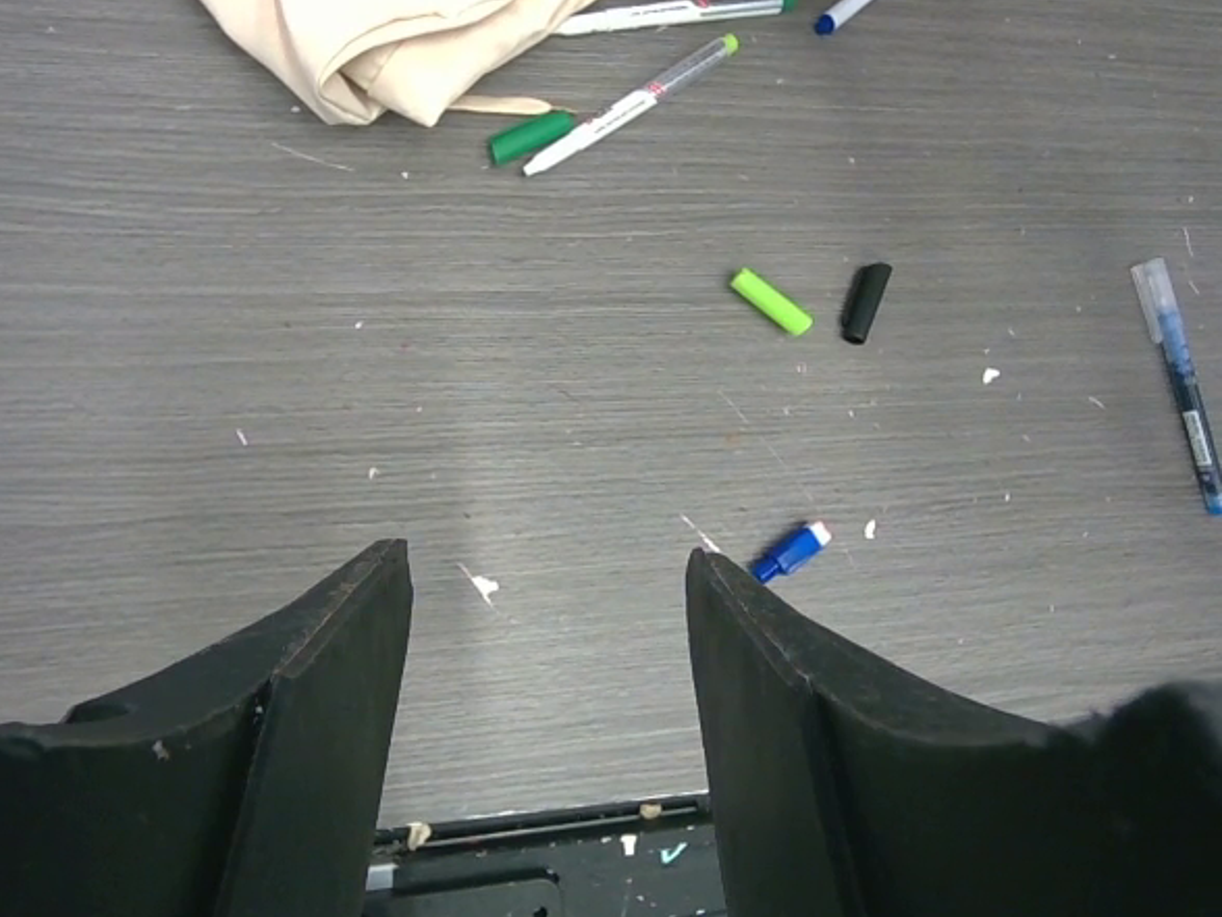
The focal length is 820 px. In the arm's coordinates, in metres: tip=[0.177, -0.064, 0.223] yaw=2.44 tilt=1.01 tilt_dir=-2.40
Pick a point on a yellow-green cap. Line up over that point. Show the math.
Yellow-green cap: at (749, 281)
Spot straight below the gripper: (456, 562)
Error right in the image: about 0.133 m
Error up in the image: about 0.132 m
Image right, in the arm's axes = (cos(yaw), sin(yaw)) = (cos(2.44), sin(2.44)) = (-0.764, 0.645)
Image up, in the arm's axes = (-sin(yaw), cos(yaw)) = (-0.645, -0.764)
Move = error right * image right + error up * image up = 0.133 * (-0.764, 0.645) + 0.132 * (-0.645, -0.764) = (-0.187, -0.015) m
Target = tip + move = (0.177, -0.064) + (-0.187, -0.015) = (-0.010, -0.079) m
Distance to move = sqrt((-0.187)^2 + (-0.015)^2) = 0.188 m
Lined up already (within 0.02 m)? 0.188 >= 0.02, so no
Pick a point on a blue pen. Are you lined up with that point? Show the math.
Blue pen: at (1150, 275)
Spot straight below the gripper: (456, 562)
Error right in the image: about 0.369 m
Error up in the image: about 0.157 m
Image right, in the arm's axes = (cos(yaw), sin(yaw)) = (cos(2.44), sin(2.44)) = (-0.764, 0.645)
Image up, in the arm's axes = (-sin(yaw), cos(yaw)) = (-0.645, -0.764)
Move = error right * image right + error up * image up = 0.369 * (-0.764, 0.645) + 0.157 * (-0.645, -0.764) = (-0.383, 0.118) m
Target = tip + move = (0.177, -0.064) + (-0.383, 0.118) = (-0.206, 0.054) m
Distance to move = sqrt((-0.383)^2 + 0.118^2) = 0.401 m
Lined up (within 0.02 m)? 0.401 >= 0.02, so no
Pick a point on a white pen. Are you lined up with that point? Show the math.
White pen: at (734, 7)
Spot straight below the gripper: (456, 562)
Error right in the image: about 0.129 m
Error up in the image: about 0.274 m
Image right, in the arm's axes = (cos(yaw), sin(yaw)) = (cos(2.44), sin(2.44)) = (-0.764, 0.645)
Image up, in the arm's axes = (-sin(yaw), cos(yaw)) = (-0.645, -0.764)
Move = error right * image right + error up * image up = 0.129 * (-0.764, 0.645) + 0.274 * (-0.645, -0.764) = (-0.275, -0.126) m
Target = tip + move = (0.177, -0.064) + (-0.275, -0.126) = (-0.098, -0.190) m
Distance to move = sqrt((-0.275)^2 + (-0.126)^2) = 0.302 m
Lined up (within 0.02 m)? 0.302 >= 0.02, so no
